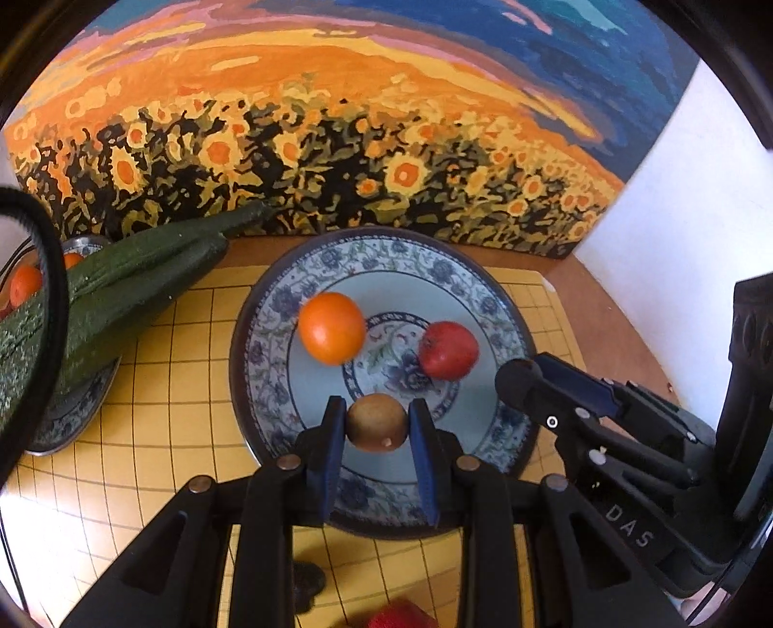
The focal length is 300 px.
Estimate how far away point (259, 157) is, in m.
0.134
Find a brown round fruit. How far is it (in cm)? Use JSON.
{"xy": [377, 421], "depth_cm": 10.6}
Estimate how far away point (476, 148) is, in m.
0.152
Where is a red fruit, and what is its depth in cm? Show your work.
Position in the image: (449, 351)
Edge pixels: (443, 379), (454, 322)
Apparent size = √((454 - 443)² + (379 - 322)²) = 58 px
Real size ≈ 3.0 cm
Depth = focal length × real size / apparent size = 300 × 3.0 / 58 = 15.5 cm
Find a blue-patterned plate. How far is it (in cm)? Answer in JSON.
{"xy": [406, 282], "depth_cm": 18.5}
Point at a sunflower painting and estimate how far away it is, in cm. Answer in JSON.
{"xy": [347, 114], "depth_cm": 12.3}
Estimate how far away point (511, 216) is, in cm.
20.8
